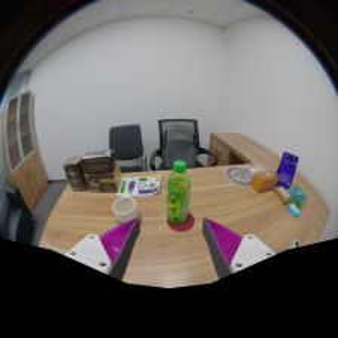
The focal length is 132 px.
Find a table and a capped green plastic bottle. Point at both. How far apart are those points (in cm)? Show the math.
Table: pixel (227, 204), depth ≈ 45.7 cm
Capped green plastic bottle: pixel (180, 192), depth ≈ 33.1 cm
Difference across the image ≈ 20.7 cm
Depth difference = 45.7 − 33.1 = 12.6 cm
Total distance = √(difference across the image² + depth difference²) = √(20.7² + 12.6²) = 24.2 cm
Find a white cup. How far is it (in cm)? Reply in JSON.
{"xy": [124, 209], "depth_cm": 40.0}
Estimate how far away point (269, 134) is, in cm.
98.6
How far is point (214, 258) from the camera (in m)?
0.083
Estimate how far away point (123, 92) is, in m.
1.352
